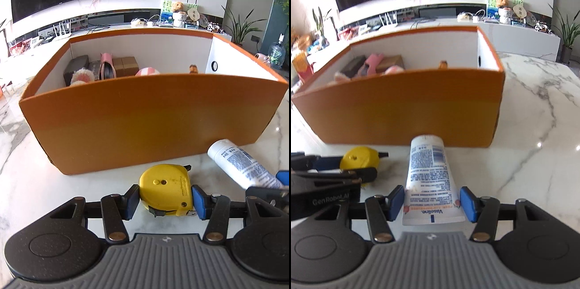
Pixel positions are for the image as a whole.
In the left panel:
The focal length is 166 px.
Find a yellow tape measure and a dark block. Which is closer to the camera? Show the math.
Yellow tape measure: at (166, 189), depth: about 14.4 cm
Dark block: at (77, 67), depth: about 21.4 cm
Compare the depths: 14.4 < 21.4
Closer to the camera: yellow tape measure
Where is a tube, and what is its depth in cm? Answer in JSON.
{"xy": [239, 164], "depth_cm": 17.2}
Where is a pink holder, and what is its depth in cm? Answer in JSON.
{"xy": [107, 67], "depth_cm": 21.8}
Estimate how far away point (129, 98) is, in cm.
12.7
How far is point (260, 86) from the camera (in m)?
0.152
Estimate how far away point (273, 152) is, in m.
0.241
